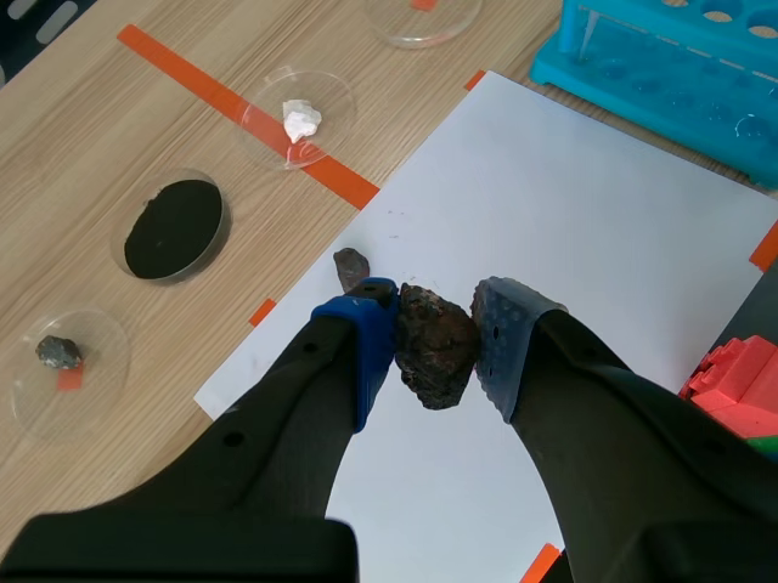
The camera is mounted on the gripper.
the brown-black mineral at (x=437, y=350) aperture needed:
2.5 centimetres
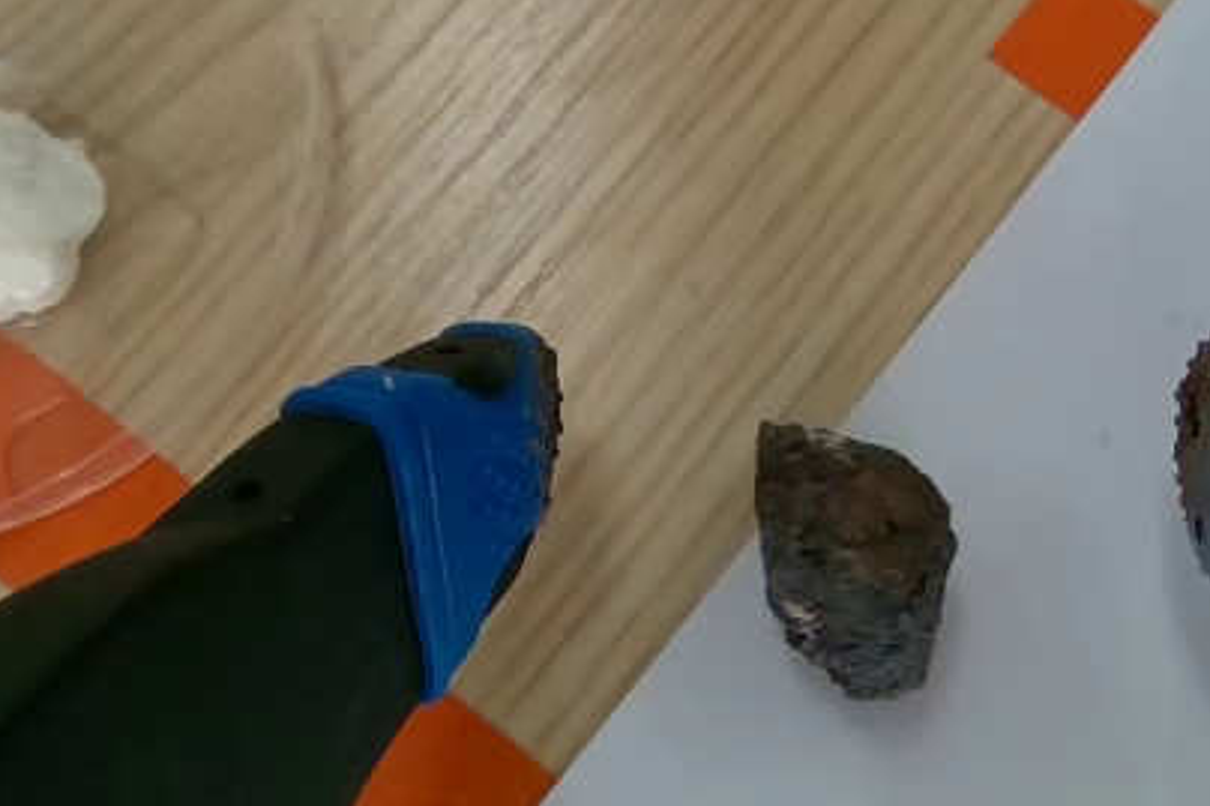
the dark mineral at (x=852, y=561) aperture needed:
1.8 centimetres
